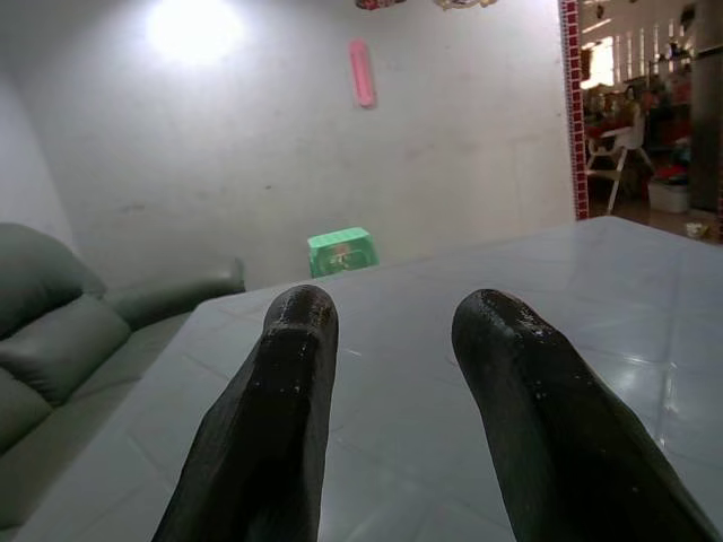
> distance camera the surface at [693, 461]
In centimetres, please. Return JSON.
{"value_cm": 29.5}
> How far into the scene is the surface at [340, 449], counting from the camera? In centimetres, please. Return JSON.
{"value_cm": 37.5}
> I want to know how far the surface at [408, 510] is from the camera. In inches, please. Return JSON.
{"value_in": 11.8}
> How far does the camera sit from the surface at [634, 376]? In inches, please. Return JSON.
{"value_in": 15.4}
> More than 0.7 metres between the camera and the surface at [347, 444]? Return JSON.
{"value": false}
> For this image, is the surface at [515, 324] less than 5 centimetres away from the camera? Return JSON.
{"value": false}
